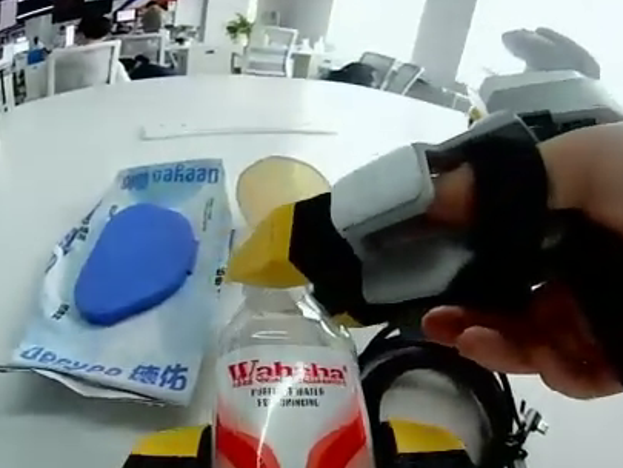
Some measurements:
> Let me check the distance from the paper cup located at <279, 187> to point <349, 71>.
248.4 centimetres
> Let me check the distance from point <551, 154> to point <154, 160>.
36.0 centimetres
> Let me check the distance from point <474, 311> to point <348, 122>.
54.9 centimetres
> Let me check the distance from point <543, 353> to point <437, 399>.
9.1 centimetres
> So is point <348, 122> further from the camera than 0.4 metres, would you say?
yep
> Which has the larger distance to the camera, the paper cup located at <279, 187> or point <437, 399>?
the paper cup located at <279, 187>
